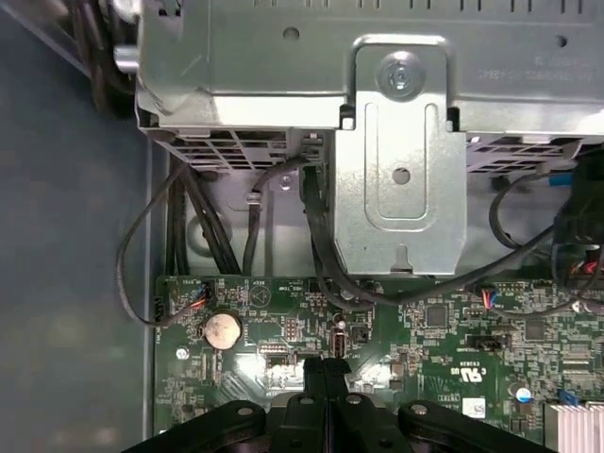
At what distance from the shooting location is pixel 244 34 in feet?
0.45

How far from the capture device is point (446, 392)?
0.21 m

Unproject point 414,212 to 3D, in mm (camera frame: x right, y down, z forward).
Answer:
(41, -6, 135)

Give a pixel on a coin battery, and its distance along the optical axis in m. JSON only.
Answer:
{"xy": [223, 328], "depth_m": 0.209}

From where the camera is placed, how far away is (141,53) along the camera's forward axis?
13.5cm

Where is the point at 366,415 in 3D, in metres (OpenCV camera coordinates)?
(0.019, 0.051, 0.103)

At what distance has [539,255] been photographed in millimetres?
215

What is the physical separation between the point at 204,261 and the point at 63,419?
11.2 centimetres

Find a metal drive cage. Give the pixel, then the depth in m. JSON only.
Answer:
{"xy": [401, 142], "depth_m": 0.136}

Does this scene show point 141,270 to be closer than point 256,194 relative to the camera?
Yes

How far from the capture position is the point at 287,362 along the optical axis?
0.21 meters

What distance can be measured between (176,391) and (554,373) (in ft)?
0.72

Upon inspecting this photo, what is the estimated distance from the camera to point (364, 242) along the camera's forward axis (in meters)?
0.13

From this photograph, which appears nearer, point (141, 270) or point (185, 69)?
point (185, 69)

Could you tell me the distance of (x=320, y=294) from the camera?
0.22 metres

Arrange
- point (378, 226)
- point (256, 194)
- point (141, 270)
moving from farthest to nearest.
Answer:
point (256, 194), point (141, 270), point (378, 226)

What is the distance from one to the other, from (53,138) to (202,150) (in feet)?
0.20

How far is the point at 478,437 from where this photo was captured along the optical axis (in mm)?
94

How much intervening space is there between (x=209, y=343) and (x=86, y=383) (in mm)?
74
